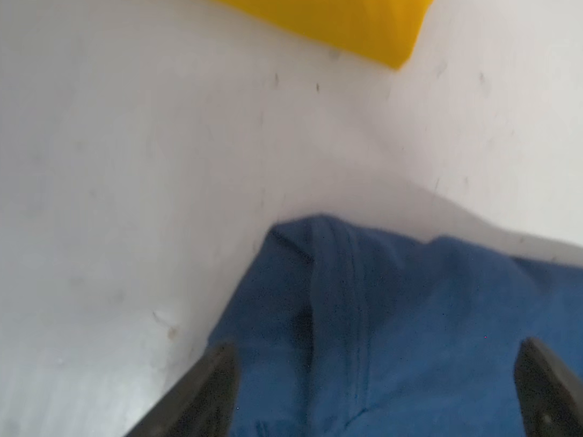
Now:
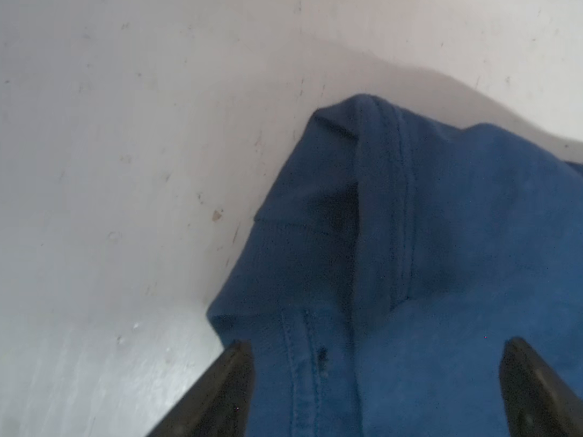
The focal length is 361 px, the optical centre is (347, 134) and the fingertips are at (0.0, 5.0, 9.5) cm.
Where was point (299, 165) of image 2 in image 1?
[255, 283]
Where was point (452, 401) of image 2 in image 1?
out of view
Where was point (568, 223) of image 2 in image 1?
[521, 325]
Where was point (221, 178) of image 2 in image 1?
[177, 294]
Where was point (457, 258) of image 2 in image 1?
[412, 368]
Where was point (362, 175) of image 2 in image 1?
[320, 298]
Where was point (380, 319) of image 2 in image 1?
[336, 433]
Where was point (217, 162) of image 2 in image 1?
[174, 278]
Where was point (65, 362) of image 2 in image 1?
out of view
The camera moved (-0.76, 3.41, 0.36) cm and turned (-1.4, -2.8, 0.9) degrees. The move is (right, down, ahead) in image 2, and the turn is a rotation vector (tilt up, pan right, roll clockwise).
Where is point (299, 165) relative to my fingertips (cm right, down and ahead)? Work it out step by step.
In image 1: (255, 283)
Lens distortion: small
With the camera's turn undone = (255, 283) rotated by (1.4, 2.8, -0.9) degrees = (277, 272)
Disparity in y = 272 − 165 = 107 px
Pixels from centre = 272 − 134 = 138 px
Depth = (focal length × move down − pixels from centre × move ahead) ÷ disparity = (361 × 3.41 − 138 × 0.36) ÷ 107 = (1231.01 − 49.68) ÷ 107 = 1181.33 ÷ 107 = 11.0 cm
Right of the camera = (x − centre x) × depth ÷ focal length = (299 − 347) × 11.0 ÷ 361 = -1.5 cm
Down from the camera = (y − centre y) × depth ÷ focal length = (165 − 134) × 11.0 ÷ 361 = 0.9 cm
From the fingertips = (right, down, depth) − fingertips = (-1.5, 0.9, 11.0) − (0.0, 5.0, 9.5) = (-1.5, -4.1, 1.5) cm
Between the fingers? no
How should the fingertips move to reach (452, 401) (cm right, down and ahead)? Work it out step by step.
In image 1: out of view, so can't triangulate
Depth ≈ 12.4 cm
Right of the camera ≈ 3.6 cm
Down from the camera ≈ 8.6 cm
From the fingertips = (right, down, depth) − fingertips = (3.6, 8.6, 12.4) − (0.0, 5.0, 9.5) = (3.6, 3.6, 2.9) cm
Between the fingers? no
